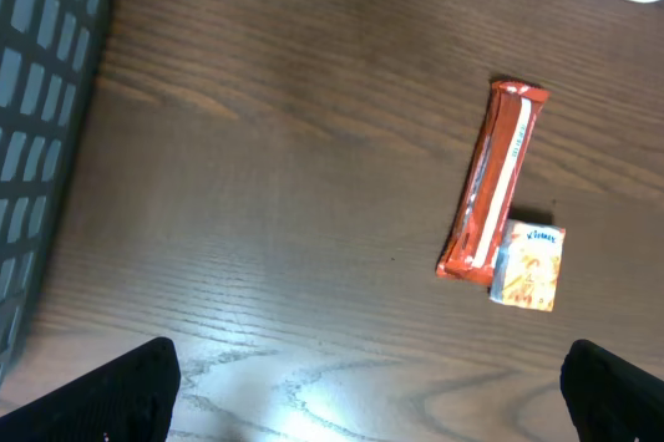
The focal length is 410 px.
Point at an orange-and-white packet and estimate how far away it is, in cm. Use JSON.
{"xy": [518, 98], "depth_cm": 34.5}
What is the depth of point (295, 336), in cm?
34.0
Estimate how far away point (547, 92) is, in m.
0.35
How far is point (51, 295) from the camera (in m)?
0.30
